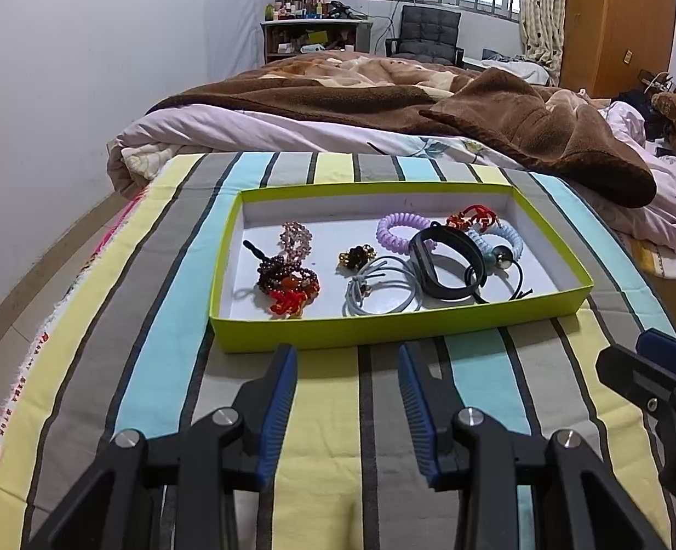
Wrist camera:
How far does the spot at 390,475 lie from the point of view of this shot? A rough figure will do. 15cm
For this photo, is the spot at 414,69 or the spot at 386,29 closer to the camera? The spot at 414,69
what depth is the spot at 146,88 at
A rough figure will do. 118cm
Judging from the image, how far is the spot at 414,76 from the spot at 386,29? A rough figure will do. 165cm
